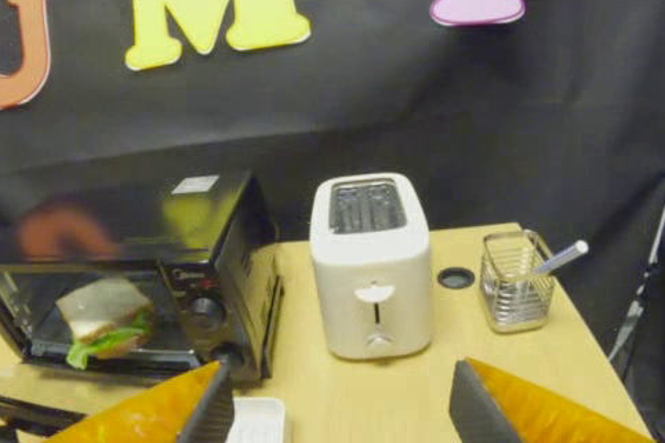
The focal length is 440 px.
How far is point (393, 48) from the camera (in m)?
0.696
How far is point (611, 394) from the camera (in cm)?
34.4
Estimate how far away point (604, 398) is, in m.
0.341
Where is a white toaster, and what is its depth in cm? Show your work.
Pixel: (370, 228)
Edge pixels: (315, 271), (429, 261)
Span in the image = √((429 − 315)² + (271 − 261)²) = 114 px
True span ≈ 11.0 cm
Depth = focal length × true span ÷ span in the image = 440 × 11.0 ÷ 114 = 42.5 cm
